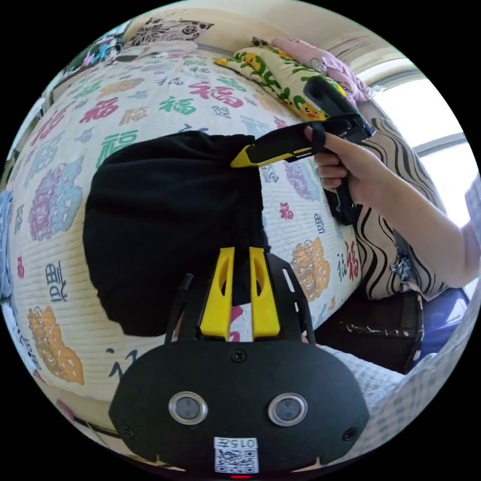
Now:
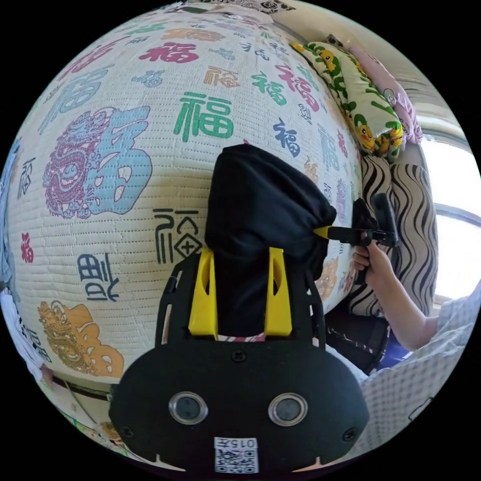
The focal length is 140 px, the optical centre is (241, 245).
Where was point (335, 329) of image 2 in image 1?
[357, 324]
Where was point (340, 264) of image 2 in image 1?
[327, 246]
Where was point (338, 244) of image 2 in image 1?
[313, 221]
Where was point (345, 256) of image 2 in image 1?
[333, 234]
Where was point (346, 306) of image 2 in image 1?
[363, 293]
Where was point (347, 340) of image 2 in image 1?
[373, 332]
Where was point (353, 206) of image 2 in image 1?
[322, 181]
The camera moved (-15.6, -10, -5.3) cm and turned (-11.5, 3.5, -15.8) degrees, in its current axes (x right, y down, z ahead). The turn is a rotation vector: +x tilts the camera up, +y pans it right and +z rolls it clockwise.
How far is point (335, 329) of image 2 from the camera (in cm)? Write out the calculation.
In image 1: (357, 324)
Lens distortion: too large to triangulate
Estimated depth ≈ 65.2 cm
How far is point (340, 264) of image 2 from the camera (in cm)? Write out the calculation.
In image 1: (327, 246)
Lens distortion: too large to triangulate
Estimated depth ≈ 56.6 cm
